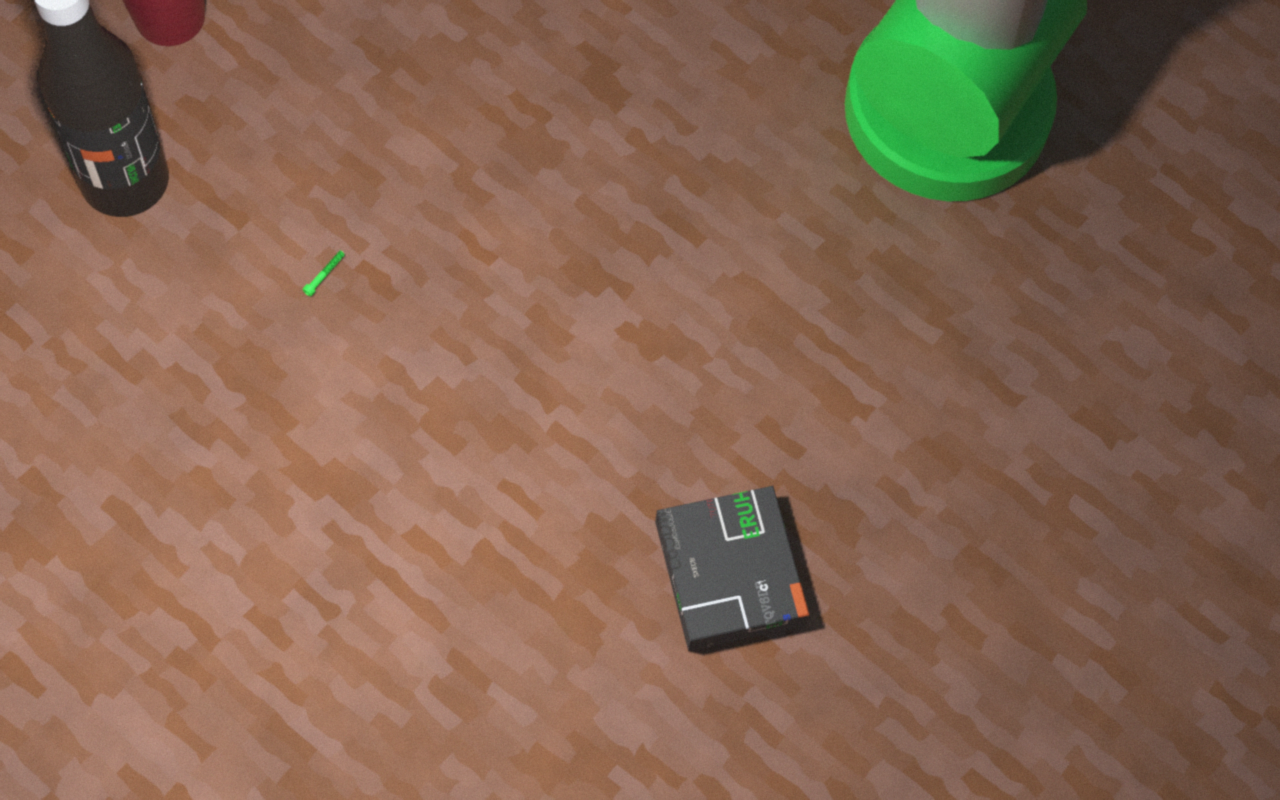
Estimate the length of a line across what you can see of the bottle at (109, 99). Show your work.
Actual span ~ 5.8 cm
Edges: (52, 117), (143, 89)
Span in pixels = sqrt((143 - 52)**2 + (117 - 89)**2) = 95 px
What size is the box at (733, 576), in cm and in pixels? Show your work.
Actual span ~ 9.2 cm
Edges: (714, 498), (749, 637)
Span in pixels = sqrt((749 - 714)**2 + (637 - 498)**2) = 143 px
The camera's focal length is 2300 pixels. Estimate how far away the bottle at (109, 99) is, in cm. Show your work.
Depth = focal length * actual span / span in pixels = 2300 * 5.8 / 95 = 140.4 cm
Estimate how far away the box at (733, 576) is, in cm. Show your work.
Depth = focal length * actual span / span in pixels = 2300 * 9.2 / 143 = 148.0 cm
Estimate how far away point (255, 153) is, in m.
1.556
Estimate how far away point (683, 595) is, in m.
1.422
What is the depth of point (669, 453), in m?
1.483
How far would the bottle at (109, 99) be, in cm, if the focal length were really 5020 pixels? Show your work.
Depth = focal length * actual span / span in pixels = 5020 * 5.8 / 95 = 306.5 cm
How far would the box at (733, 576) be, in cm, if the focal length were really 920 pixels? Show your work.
Depth = focal length * actual span / span in pixels = 920 * 9.2 / 143 = 59.2 cm
